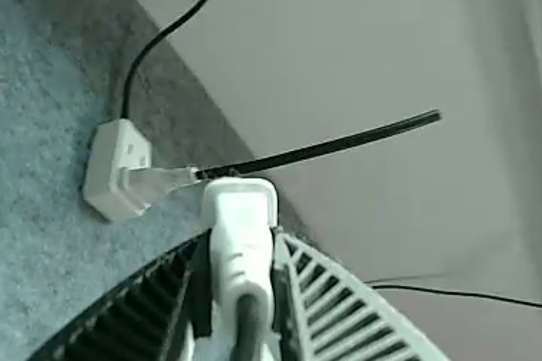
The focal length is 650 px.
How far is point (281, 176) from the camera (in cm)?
58.1
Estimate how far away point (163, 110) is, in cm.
44.1
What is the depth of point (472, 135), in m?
0.52
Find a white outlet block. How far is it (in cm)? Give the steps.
Pixel: (118, 148)
Edge pixels: (108, 217), (128, 120)
Size in the image = √((128 - 108)² + (217 - 120)²) = 99 px
True size ≈ 5.5 cm
Distance = focal length · true size / size in the image = 650 · 5.5 / 99 = 36.1 cm
